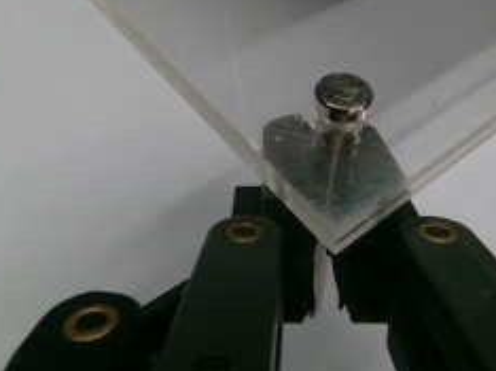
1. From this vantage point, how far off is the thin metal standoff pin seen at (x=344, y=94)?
81 millimetres
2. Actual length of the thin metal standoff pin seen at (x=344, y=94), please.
13 millimetres
